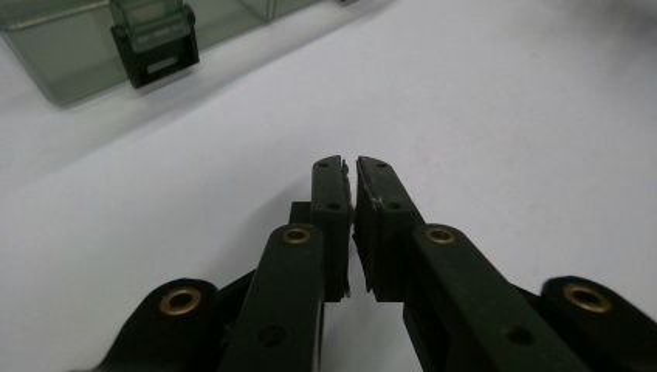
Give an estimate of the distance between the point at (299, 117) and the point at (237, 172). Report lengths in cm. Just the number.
3.6

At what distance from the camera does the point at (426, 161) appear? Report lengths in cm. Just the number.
13.9

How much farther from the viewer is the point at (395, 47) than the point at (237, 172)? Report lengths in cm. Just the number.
5.8

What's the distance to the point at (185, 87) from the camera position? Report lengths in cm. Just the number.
13.3

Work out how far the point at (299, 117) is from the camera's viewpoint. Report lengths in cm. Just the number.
13.7

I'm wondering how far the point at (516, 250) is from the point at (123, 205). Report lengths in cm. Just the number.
13.8

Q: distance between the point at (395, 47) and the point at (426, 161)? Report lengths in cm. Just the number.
7.3

